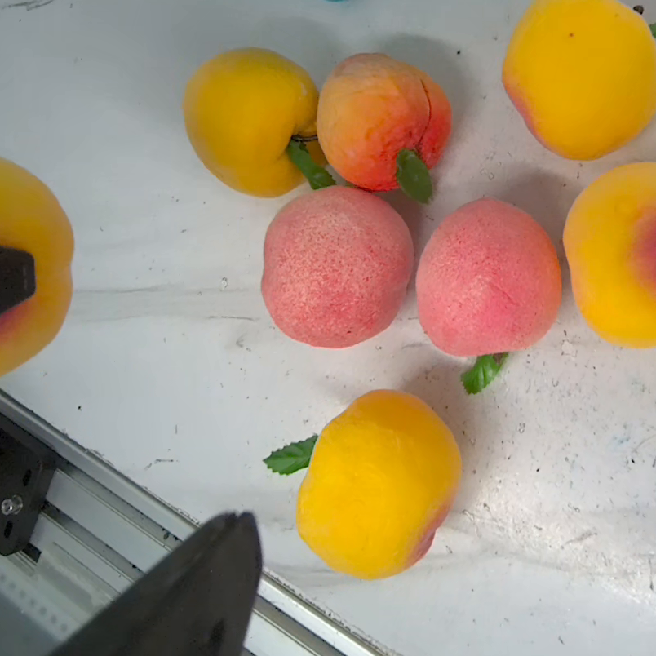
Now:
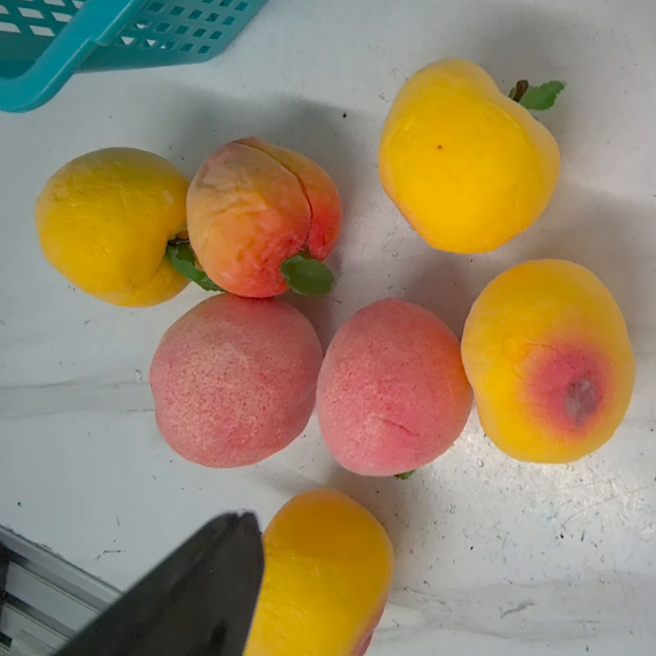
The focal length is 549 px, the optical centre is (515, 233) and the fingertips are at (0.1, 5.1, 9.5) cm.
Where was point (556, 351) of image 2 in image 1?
out of view
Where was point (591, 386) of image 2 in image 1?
out of view
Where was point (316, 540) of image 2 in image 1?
[397, 419]
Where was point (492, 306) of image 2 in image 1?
[599, 186]
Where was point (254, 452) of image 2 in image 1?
[350, 325]
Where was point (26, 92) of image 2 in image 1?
out of view
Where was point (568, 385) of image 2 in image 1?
out of view
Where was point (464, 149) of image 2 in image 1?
[591, 39]
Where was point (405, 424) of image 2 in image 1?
[508, 291]
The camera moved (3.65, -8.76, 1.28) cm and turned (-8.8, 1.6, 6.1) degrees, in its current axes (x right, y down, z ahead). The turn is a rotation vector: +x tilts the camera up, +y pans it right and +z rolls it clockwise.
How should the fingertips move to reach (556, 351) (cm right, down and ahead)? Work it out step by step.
Match in image 1: out of view, so can't triangulate
Depth by eye ≈ 20.7 cm
Right of the camera ≈ 1.5 cm
Down from the camera ≈ 4.2 cm
Offset = (right, down, depth) − fingertips = (1.5, 4.2, 20.7) − (0.1, 5.1, 9.5) = (1.4, -0.9, 11.2) cm
Is that point where the fingertips would close? no
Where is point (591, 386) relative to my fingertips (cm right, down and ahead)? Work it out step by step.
Match in image 1: out of view, so can't triangulate
Depth by eye ≈ 20.8 cm
Right of the camera ≈ 2.9 cm
Down from the camera ≈ 5.4 cm
Offset = (right, down, depth) − fingertips = (2.9, 5.4, 20.8) − (0.1, 5.1, 9.5) = (2.8, 0.3, 11.3) cm
Is that point where the fingertips would close? no
